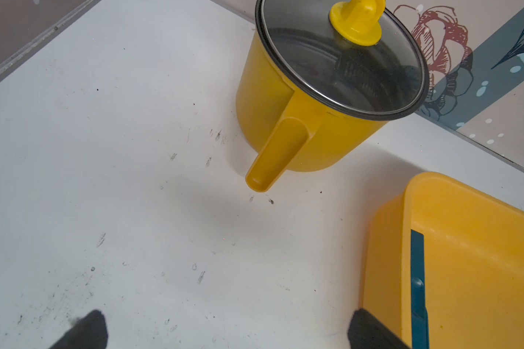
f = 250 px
Sliding the yellow knob over to the handle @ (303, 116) would move it in the image in this vertical direction: down.
To avoid the handle, the gripper should sidestep left.
To be horizontally centred in the photo, the yellow knob would need to move left.
